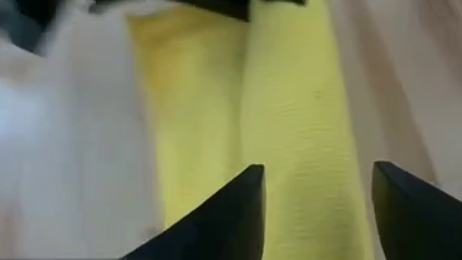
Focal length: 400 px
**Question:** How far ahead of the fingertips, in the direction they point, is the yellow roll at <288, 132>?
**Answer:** Approx. 4.1 centimetres

